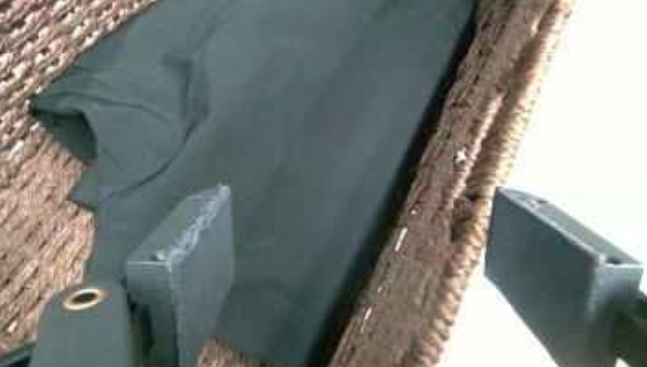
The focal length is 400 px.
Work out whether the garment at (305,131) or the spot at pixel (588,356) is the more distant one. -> garment at (305,131)
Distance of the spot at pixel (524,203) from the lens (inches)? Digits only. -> 3.5
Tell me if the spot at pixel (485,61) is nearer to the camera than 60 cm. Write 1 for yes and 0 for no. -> 1
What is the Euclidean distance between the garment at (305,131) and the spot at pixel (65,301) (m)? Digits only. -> 0.178
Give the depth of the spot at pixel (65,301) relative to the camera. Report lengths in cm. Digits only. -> 6.3
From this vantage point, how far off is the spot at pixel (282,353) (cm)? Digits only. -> 20.3
